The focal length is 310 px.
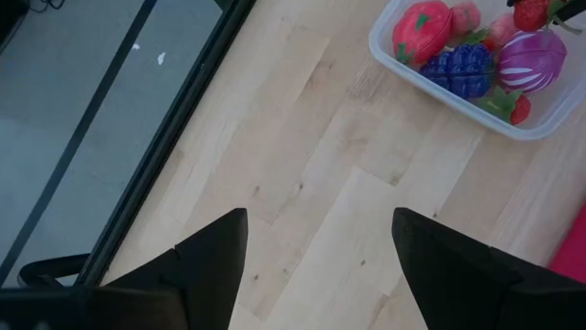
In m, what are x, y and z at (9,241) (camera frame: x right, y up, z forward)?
(-1.464, -0.396, 1.584)

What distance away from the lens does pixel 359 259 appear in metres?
0.316

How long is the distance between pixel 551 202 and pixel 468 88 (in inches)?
5.09

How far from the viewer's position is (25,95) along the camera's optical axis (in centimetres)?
169.9

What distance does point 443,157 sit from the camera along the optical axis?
308 millimetres

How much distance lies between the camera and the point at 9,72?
1.760m

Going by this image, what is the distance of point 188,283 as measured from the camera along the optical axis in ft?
0.199

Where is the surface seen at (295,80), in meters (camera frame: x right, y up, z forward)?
(0.003, 0.098, 0.362)

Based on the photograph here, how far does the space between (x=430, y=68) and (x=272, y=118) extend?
0.173 m

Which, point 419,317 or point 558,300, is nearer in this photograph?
point 558,300

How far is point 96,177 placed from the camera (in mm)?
1491

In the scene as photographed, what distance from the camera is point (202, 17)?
1.448 meters

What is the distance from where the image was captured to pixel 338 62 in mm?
351

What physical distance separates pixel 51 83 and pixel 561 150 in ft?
6.928

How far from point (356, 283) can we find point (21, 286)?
1.280ft

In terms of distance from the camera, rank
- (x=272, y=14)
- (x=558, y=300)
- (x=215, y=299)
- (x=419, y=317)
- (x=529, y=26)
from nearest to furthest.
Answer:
1. (x=558, y=300)
2. (x=215, y=299)
3. (x=529, y=26)
4. (x=419, y=317)
5. (x=272, y=14)

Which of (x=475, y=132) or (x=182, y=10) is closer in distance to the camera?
(x=475, y=132)

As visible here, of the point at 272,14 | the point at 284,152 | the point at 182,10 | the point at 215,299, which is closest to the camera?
the point at 215,299

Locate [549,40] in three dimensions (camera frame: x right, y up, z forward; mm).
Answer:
(214, 103, 258)

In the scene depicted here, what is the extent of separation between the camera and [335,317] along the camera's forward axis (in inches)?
12.34

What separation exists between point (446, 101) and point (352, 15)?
0.158 m

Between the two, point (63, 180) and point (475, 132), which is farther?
point (63, 180)

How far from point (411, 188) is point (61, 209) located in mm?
1761
